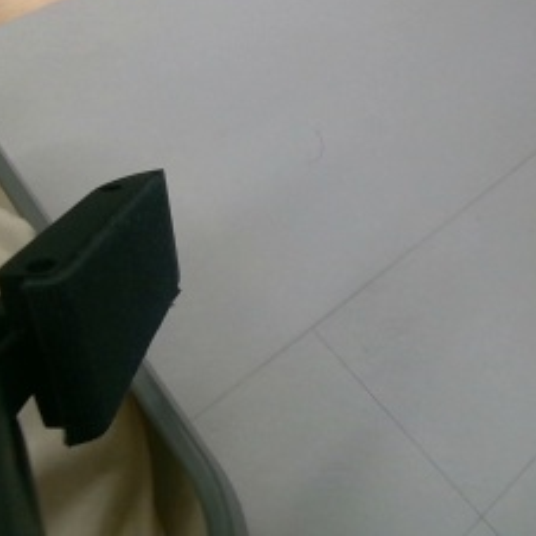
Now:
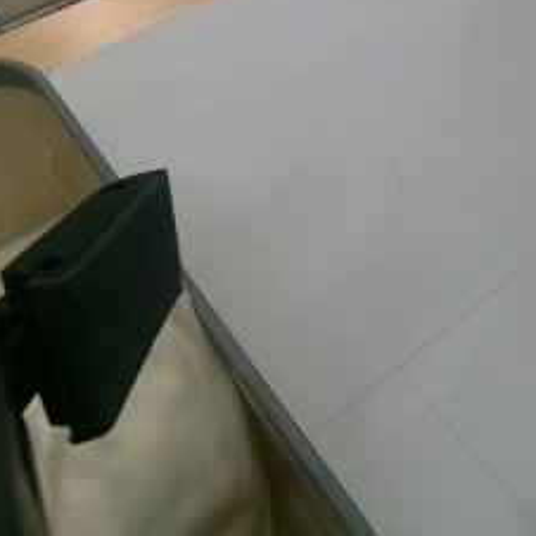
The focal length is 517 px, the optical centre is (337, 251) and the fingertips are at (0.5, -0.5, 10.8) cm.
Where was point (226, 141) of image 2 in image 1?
[140, 107]
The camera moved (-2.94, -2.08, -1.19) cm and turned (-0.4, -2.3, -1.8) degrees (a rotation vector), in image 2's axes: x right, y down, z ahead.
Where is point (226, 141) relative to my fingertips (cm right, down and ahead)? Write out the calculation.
Same point in image 1: (140, 107)
Lens distortion: small
Corrected for the turn = (140, 107) rotated by (0.4, 2.3, 1.8) degrees = (168, 99)
Shift in x = 168 - 226 = -58 px
Pixels from centre = 168 - 337 = -169 px
Depth = (focal length * move right - pixels from centre * move ahead) / shift = (517 * (-2.94) - (-169) * (-1.19)) / (-58) = (-1519.98 - 201.11) / (-58) = -1721.09 / (-58) = 29.7 cm
Right of the camera = (x - centre x) * depth / focal length = (226 - 337) * 29.7 / 517 = -6.4 cm
Down from the camera = (y - centre y) * depth / focal length = (141 - 251) * 29.7 / 517 = -6.3 cm
Offset = (right, down, depth) - fingertips = (-6.4, -6.3, 29.7) - (0.5, -0.5, 10.8) = (-6.9, -5.8, 18.9) cm
Would the fingertips close on that exact spot? no
